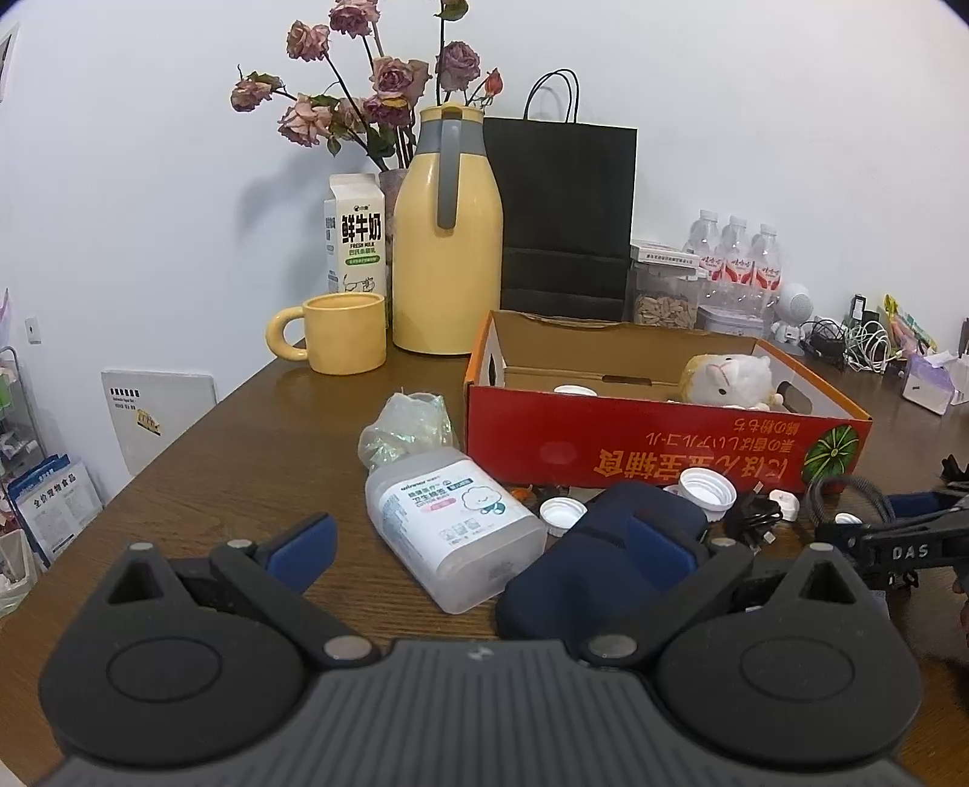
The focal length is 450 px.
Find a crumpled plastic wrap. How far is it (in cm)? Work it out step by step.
Location: (407, 424)
Endpoints: (359, 439), (447, 414)
Apparent span = sqrt((447 - 359)^2 + (439 - 414)^2) = 91 px
Actual span ≈ 6.0 cm
Depth = focal length * actual span / apparent span = 450 * 6.0 / 91 = 29.7 cm
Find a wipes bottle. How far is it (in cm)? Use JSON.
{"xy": [453, 520], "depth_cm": 21.2}
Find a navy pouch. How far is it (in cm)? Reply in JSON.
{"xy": [606, 557], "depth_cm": 20.8}
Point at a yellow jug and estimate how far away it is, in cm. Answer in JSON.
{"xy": [449, 243], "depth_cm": 50.0}
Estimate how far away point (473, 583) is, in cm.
20.2
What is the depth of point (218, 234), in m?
0.758
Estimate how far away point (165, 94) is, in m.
0.621
